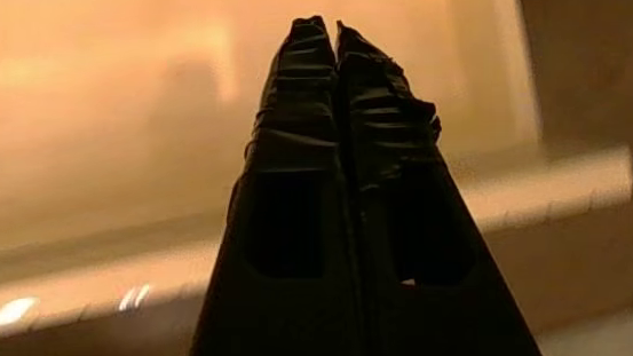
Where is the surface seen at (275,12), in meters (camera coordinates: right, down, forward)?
(-0.025, -0.100, 0.435)

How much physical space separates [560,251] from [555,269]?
19 mm

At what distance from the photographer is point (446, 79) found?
0.452m

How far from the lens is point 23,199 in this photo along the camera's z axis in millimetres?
429

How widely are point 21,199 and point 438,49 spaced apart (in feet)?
0.875

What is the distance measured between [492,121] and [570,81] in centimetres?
39.8

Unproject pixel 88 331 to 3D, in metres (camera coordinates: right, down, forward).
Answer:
(-0.228, 0.152, 0.740)

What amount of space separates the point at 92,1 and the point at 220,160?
0.398 feet

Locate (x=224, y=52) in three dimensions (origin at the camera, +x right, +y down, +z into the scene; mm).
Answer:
(-55, -75, 434)

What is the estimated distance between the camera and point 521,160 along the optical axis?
368 mm

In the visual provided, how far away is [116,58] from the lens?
1.395ft

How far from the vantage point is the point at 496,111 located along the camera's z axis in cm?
41.5

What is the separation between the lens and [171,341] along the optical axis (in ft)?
2.470

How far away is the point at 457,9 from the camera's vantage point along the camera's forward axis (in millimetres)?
440

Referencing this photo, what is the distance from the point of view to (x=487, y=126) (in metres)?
0.426

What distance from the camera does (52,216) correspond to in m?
0.433
